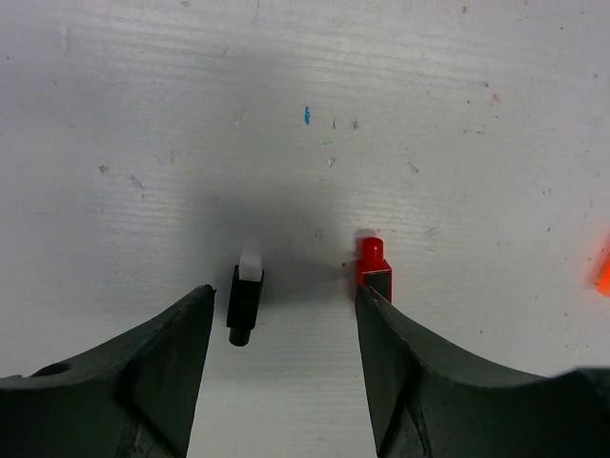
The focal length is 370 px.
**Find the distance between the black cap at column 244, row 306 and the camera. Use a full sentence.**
The depth of the black cap at column 244, row 306 is 0.152 m.

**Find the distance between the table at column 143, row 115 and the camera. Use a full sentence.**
The depth of the table at column 143, row 115 is 0.131 m.

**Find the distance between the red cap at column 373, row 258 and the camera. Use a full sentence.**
The depth of the red cap at column 373, row 258 is 0.157 m.

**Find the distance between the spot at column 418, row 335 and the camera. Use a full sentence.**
The depth of the spot at column 418, row 335 is 0.099 m.

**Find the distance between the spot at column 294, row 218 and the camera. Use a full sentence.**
The depth of the spot at column 294, row 218 is 0.151 m.

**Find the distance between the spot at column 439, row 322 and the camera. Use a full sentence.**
The depth of the spot at column 439, row 322 is 0.177 m.

